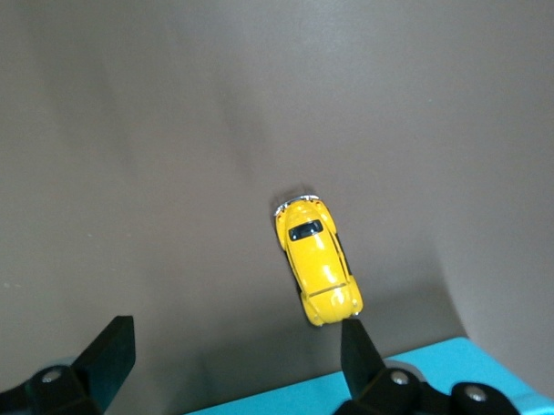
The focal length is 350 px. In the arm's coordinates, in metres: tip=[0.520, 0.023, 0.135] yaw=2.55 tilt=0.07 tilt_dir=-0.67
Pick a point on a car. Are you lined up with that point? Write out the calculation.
Car: pixel (317, 259)
Spot straight below the gripper: (261, 249)
Error right in the image ≈ 0.044 m
Error up in the image ≈ 0.001 m
Image right, in the arm's axes = (cos(yaw), sin(yaw)) = (cos(2.55), sin(2.55)) = (-0.830, 0.558)
Image up, in the arm's axes = (-sin(yaw), cos(yaw)) = (-0.558, -0.830)
Move = error right × image right + error up × image up = 0.044 × (-0.830, 0.558) + 0.001 × (-0.558, -0.830) = (-0.037, 0.024) m
New position = tip + move = (0.520, 0.023) + (-0.037, 0.024) = (0.483, 0.047) m
Distance to move = √((-0.037)² + 0.024²) = 0.044 m
Lined up (within 0.02 m)? 0.044 ≥ 0.02, so no
